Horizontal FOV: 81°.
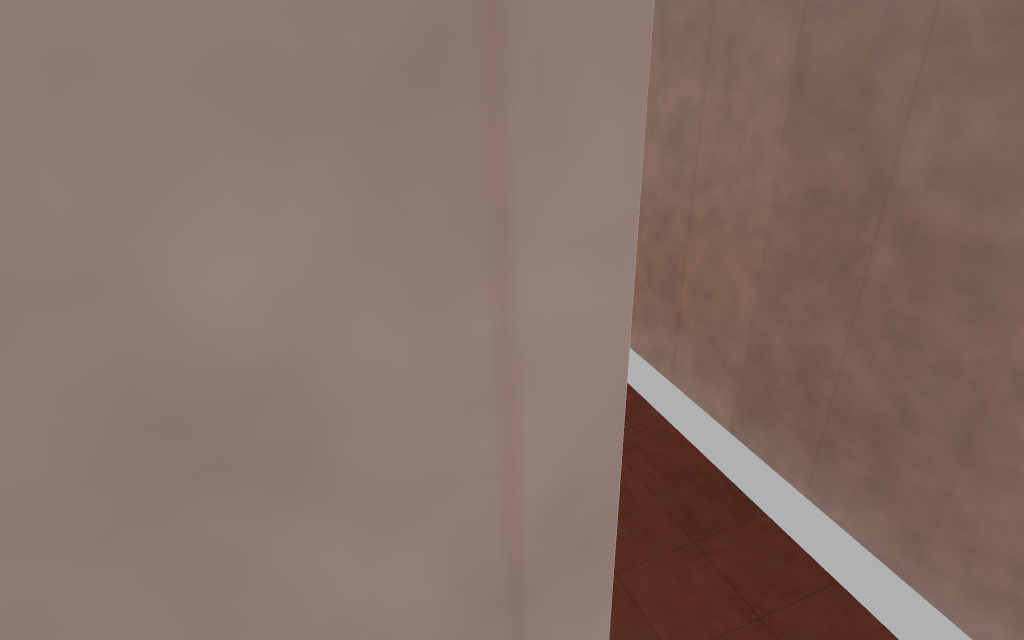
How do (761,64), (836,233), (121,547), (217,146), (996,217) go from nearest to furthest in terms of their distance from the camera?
(217,146) < (121,547) < (996,217) < (836,233) < (761,64)

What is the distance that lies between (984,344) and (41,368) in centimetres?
182.4

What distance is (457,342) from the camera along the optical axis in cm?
25.6

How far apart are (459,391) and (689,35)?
231.3cm

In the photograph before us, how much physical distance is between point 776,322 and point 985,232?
74.0cm

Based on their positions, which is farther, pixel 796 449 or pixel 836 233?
pixel 796 449

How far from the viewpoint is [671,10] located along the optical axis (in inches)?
89.23

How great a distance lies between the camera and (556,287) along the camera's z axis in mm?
264

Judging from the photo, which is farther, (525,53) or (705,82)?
(705,82)

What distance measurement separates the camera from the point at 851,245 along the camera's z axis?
175.8 centimetres

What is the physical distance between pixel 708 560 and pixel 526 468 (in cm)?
186.5

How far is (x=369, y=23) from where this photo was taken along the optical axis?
19.2cm

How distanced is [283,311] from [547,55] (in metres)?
0.134

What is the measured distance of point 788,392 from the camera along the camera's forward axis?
2.115 meters

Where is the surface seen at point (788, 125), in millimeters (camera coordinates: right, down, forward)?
(860, -605, 1878)

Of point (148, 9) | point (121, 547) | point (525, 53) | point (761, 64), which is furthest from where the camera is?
point (761, 64)

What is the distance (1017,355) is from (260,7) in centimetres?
176.4

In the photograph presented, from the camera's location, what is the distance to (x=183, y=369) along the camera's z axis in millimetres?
216

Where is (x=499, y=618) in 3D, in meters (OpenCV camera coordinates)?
(-0.007, 0.172, 0.348)

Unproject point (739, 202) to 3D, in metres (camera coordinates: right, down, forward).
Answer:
(0.809, -0.418, 2.145)

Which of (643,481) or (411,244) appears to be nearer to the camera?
(411,244)

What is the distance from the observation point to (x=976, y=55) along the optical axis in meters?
1.358

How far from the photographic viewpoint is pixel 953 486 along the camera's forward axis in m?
1.621
